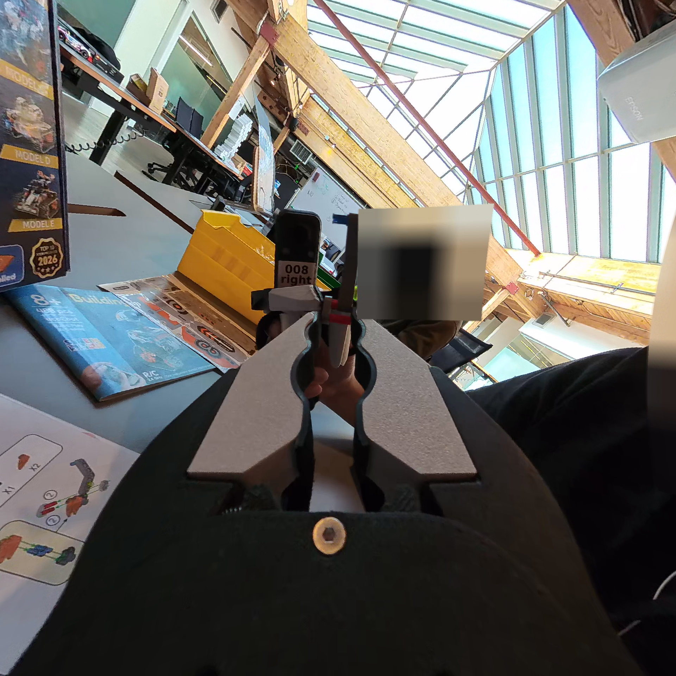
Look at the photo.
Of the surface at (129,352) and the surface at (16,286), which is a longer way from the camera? Looks like the surface at (129,352).
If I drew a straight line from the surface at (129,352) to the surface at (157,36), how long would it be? The distance is about 285.7 inches.
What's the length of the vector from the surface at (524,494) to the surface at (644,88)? About 104.7 inches apart.
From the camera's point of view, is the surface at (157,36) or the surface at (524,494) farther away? Looks like the surface at (157,36).
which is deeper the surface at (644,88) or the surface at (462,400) The more distant is the surface at (644,88).
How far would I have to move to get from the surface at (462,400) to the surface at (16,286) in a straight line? They're about 11.5 inches apart.
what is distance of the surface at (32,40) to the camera About 6.8 inches.
